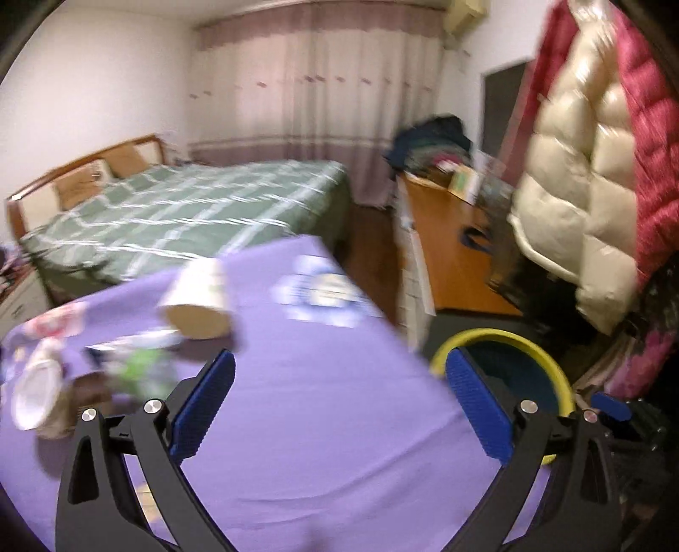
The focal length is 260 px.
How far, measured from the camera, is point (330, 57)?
6.657 feet

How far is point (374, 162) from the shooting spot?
101.86 inches

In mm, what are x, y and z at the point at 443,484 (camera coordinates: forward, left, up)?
(147, -85, -162)

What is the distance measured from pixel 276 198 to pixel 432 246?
0.755 m

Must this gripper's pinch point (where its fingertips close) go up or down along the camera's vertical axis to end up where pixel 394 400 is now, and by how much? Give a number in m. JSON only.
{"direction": "down", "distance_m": 0.076}

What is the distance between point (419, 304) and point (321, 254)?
0.492 m

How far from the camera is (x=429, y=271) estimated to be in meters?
0.737

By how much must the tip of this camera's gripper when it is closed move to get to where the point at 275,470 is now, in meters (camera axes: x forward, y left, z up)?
(0.030, 0.047, -0.114)

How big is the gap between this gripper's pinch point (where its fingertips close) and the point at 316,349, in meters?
0.146

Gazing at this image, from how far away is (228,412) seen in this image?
0.653 ft

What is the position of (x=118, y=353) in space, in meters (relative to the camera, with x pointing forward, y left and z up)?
(0.206, 0.242, -0.082)

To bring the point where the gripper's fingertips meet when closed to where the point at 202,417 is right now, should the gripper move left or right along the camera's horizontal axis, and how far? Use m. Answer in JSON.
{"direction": "left", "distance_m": 0.046}

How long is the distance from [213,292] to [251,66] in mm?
3210

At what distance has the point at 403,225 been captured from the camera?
1.588m

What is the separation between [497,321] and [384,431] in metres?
0.549

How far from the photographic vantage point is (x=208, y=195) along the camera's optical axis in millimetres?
1308

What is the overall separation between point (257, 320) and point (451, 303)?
49.8cm

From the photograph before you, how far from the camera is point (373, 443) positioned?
18.4cm

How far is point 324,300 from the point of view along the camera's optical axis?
33.2 centimetres

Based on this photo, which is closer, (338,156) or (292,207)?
(292,207)

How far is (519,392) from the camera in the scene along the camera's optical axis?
33.9 centimetres

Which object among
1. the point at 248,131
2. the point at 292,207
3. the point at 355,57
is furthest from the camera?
the point at 248,131

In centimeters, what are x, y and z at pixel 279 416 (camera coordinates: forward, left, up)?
(20.3, 5.0, -11.9)

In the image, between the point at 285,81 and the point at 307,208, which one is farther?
the point at 285,81

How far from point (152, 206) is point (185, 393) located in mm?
1666

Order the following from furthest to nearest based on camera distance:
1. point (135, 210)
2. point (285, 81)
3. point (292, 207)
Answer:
point (285, 81) > point (135, 210) > point (292, 207)
